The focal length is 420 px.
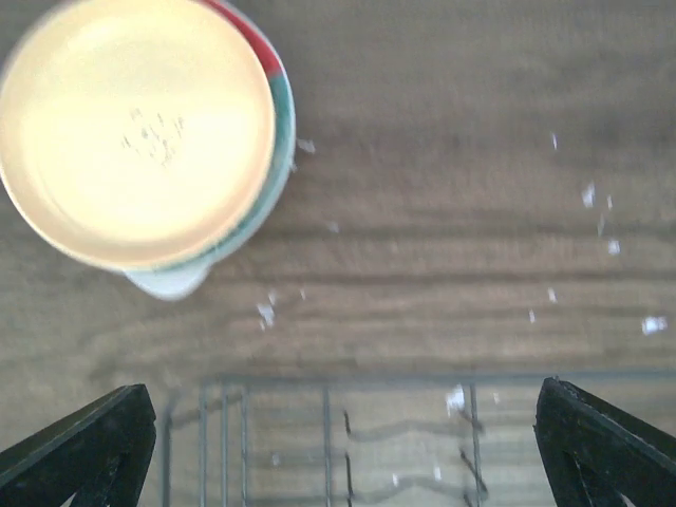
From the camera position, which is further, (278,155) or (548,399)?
(278,155)

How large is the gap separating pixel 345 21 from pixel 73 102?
226 millimetres

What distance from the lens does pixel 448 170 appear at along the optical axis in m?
0.336

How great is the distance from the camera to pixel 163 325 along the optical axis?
332 millimetres

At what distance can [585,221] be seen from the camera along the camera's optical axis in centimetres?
33.0

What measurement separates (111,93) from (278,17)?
15.0cm

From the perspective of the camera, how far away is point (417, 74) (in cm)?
34.3

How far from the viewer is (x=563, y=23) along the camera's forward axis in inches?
13.53

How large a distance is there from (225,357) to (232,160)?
6.05 inches

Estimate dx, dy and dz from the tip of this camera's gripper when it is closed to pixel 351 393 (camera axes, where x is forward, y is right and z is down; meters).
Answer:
(0.228, 0.006, 0.072)

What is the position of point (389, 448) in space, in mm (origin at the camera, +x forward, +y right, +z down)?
(319, 36, 148)

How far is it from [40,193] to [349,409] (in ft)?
0.927

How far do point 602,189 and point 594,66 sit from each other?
0.343 ft

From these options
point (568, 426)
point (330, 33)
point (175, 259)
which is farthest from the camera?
point (330, 33)

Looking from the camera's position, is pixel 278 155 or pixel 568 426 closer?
pixel 568 426

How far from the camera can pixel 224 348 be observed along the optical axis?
32.9 centimetres

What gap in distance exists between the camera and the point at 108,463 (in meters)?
0.079

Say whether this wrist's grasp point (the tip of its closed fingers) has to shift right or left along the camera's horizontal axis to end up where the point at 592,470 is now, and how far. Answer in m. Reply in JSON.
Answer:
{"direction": "right", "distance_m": 0.047}

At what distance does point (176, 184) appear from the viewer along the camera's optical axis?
309 millimetres

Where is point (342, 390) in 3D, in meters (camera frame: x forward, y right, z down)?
(0.324, 0.000, 0.104)

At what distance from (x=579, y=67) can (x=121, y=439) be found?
40.3 centimetres

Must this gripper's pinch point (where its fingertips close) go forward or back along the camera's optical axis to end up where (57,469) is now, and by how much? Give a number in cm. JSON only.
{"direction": "back", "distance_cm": 3.1}

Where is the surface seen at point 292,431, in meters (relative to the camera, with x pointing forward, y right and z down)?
(0.322, -0.039, 0.136)

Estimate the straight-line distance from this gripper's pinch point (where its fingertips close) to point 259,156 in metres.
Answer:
0.235

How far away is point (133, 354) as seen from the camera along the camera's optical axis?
0.330m

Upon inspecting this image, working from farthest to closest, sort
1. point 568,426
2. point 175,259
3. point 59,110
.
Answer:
1. point 59,110
2. point 175,259
3. point 568,426
